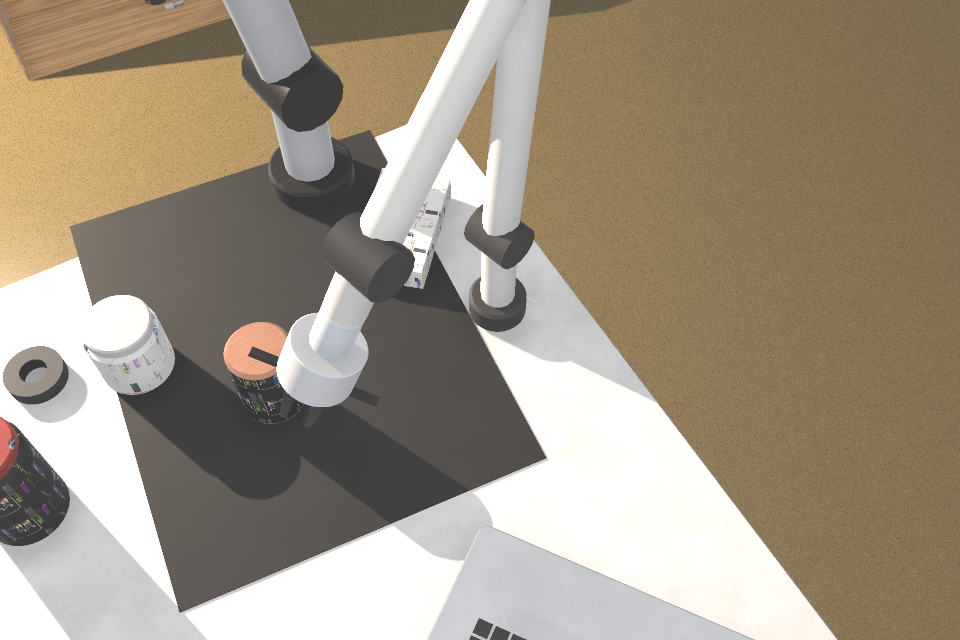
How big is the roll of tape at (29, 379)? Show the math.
Real size ≈ 6.8 cm
Edges: (10, 392), (61, 358)
Apparent size = √((61 - 10)² + (392 - 358)²) = 61 px
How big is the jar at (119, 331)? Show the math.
Real size ≈ 11.7 cm
Edges: (103, 299), (149, 390)
Apparent size = √((149 - 103)² + (390 - 299)²) = 102 px
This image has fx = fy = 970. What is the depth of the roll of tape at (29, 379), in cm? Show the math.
Distance from the camera = focal length × real size / apparent size = 970 × 6.8 / 61 = 108.1 cm
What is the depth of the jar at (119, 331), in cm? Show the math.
Distance from the camera = focal length × real size / apparent size = 970 × 11.7 / 102 = 111.3 cm
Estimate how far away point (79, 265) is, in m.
1.26
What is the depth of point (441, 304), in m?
1.22
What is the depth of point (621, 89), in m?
2.45
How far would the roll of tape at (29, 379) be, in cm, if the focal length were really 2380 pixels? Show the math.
Distance from the camera = focal length × real size / apparent size = 2380 × 6.8 / 61 = 265.3 cm
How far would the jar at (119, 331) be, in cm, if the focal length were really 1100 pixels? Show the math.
Distance from the camera = focal length × real size / apparent size = 1100 × 11.7 / 102 = 126.2 cm
